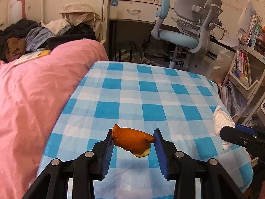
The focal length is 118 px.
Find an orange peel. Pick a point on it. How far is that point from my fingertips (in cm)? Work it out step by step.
Where the fingertips would meet: at (133, 133), depth ≈ 13.1 cm
Orange peel: at (132, 140), depth ≈ 10.5 cm
Ahead = object depth - fingertip depth = 10.5 - 13.1 = -2.6 cm
Right of the fingertips ≈ -0.1 cm
Down from the fingertips ≈ 0.1 cm
Distance = √(ahead² + right² + down²) = √((-2.6)² + (-0.1)² + 0.1²) = 2.6 cm
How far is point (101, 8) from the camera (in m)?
0.689
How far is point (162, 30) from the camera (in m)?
0.704
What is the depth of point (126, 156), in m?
0.192
